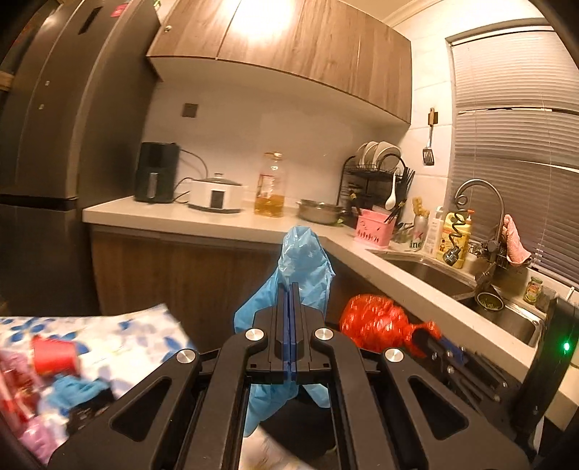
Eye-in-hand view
sensor-to-point x=289, y=72 distance (cm):
86
distance camera to point x=402, y=146 (cm):
120
depth reading for point x=366, y=59 (cm):
93
point x=310, y=197 camera depth (cm):
143
camera-to-point x=428, y=196 distance (cm):
100
point x=333, y=119 to point x=310, y=197 dist (cm):
56
point x=333, y=119 camera range (cm):
133
point x=305, y=149 depth estimate (cm):
134
